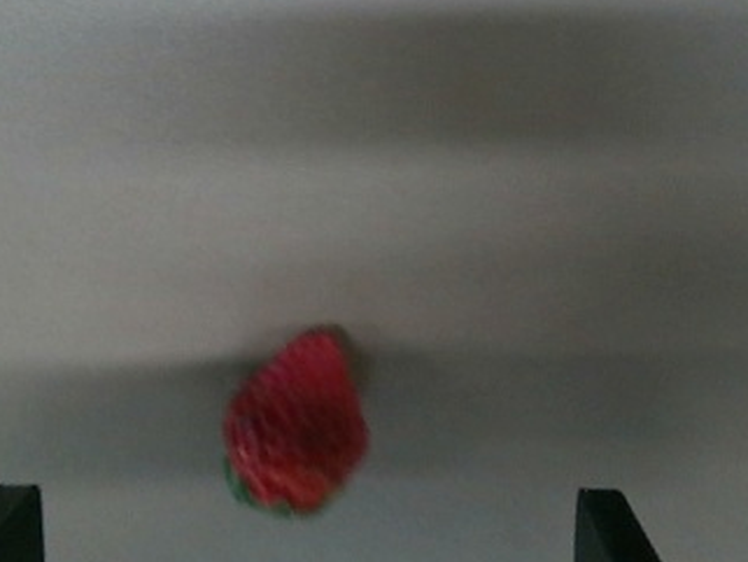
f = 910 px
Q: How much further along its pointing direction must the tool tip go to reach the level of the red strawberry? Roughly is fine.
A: In the pointing direction, the distance still to close between the jaws and the red strawberry is 1 inch.
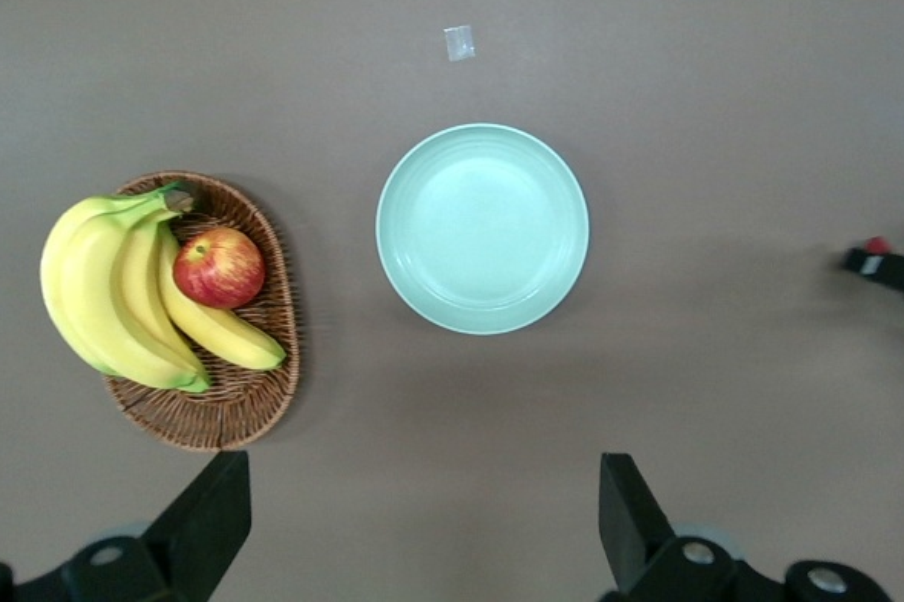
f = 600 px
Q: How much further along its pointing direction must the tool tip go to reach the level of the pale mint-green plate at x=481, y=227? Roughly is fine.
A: In the pointing direction, the distance still to close between the jaws and the pale mint-green plate is 16 inches.
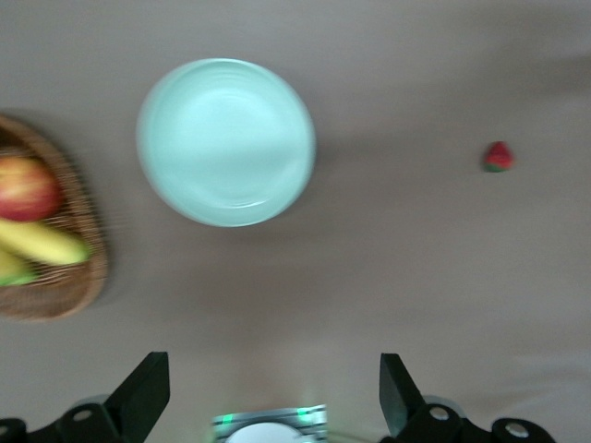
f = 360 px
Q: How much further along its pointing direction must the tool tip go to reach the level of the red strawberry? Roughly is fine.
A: In the pointing direction, the distance still to close between the jaws and the red strawberry is 12 inches.
